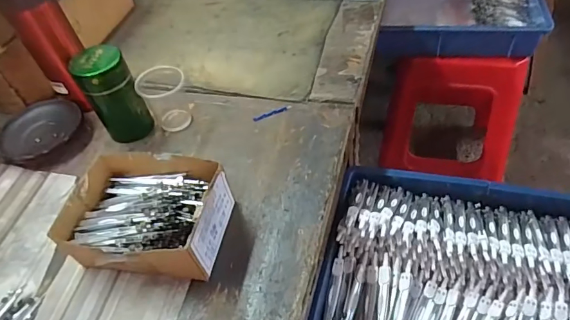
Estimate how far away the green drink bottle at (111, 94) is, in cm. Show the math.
Edge pixels: (88, 48), (135, 141)
Physical size ≈ 14.1 cm
Apparent size = √((135 − 88)² + (141 − 48)²) = 104 px
Focal length ≈ 420 px
Distance = focal length × physical size / apparent size = 420 × 14.1 / 104 = 56.9 cm
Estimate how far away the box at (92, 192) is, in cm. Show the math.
Edge pixels: (55, 218), (230, 218)
Physical size ≈ 19.5 cm
Apparent size = 230 − 55 = 175 px
Distance = focal length × physical size / apparent size = 420 × 19.5 / 175 = 46.8 cm
